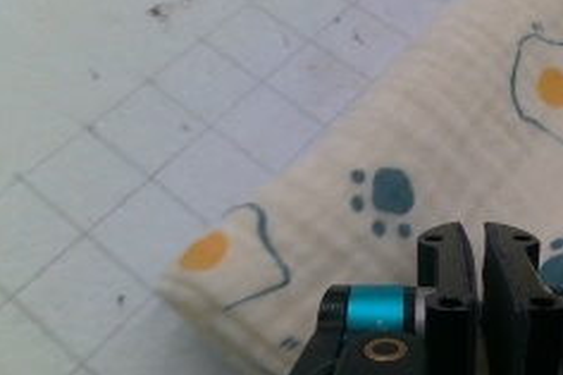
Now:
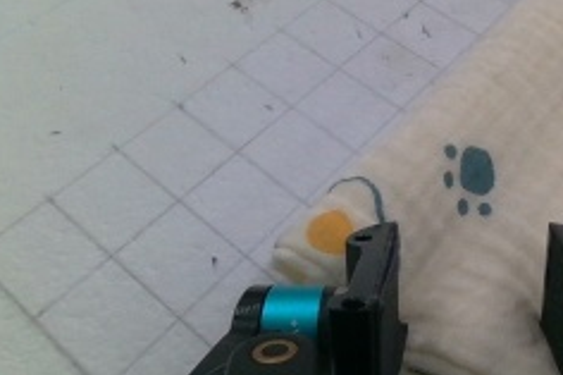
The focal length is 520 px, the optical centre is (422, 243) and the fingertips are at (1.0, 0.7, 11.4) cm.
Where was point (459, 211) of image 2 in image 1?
[374, 232]
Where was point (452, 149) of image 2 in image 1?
[359, 173]
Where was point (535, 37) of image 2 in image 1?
[453, 46]
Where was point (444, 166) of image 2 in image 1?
[351, 190]
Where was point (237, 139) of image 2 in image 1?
[150, 164]
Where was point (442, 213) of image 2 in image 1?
[349, 234]
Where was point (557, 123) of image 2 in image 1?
[478, 138]
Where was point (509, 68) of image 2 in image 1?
[423, 82]
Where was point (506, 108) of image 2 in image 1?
[421, 125]
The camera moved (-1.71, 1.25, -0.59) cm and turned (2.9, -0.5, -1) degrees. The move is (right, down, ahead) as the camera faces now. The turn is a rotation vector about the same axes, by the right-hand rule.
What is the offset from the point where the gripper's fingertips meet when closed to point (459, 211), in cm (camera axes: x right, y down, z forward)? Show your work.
Same point in image 1: (374, 232)
Lens distortion: small
With the camera's turn undone = (374, 232) rotated by (-2.9, 0.5, 1) degrees = (379, 258)
Disparity in x = 379 - 459 = -80 px
Pixels from centre = 379 - 422 = -43 px
Depth = (focal length · move right - pixels from centre · move ahead) / disparity = (520 · (-1.71) - (-43) · (-0.59)) / (-80) = (-889.2 - 25.37) / (-80) = -914.57 / (-80) = 11.4 cm
Right of the camera = (x - centre x) · depth / focal length = (459 - 422) · 11.4 / 520 = 0.8 cm
Down from the camera = (y - centre y) · depth / focal length = (211 - 243) · 11.4 / 520 = -0.7 cm
Offset = (right, down, depth) - fingertips = (0.8, -0.7, 11.4) - (1.0, 0.7, 11.4) = (-0.2, -1.4, 0.0) cm
Between the fingers? maybe
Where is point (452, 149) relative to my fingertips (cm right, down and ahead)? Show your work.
Same point in image 1: (359, 173)
Lens distortion: small
With the camera's turn undone = (359, 173) rotated by (-2.9, 0.5, 1) degrees = (365, 199)
Disparity in x = 365 - 452 = -87 px
Pixels from centre = 365 - 422 = -57 px
Depth = (focal length · move right - pixels from centre · move ahead) / disparity = (520 · (-1.71) - (-57) · (-0.59)) / (-87) = (-889.2 - 33.63) / (-87) = -922.83 / (-87) = 10.6 cm
Right of the camera = (x - centre x) · depth / focal length = (452 - 422) · 10.6 / 520 = 0.6 cm
Down from the camera = (y - centre y) · depth / focal length = (149 - 243) · 10.6 / 520 = -1.9 cm
Offset = (right, down, depth) - fingertips = (0.6, -1.9, 10.6) - (1.0, 0.7, 11.4) = (-0.4, -2.6, -0.8) cm
Between the fingers? no
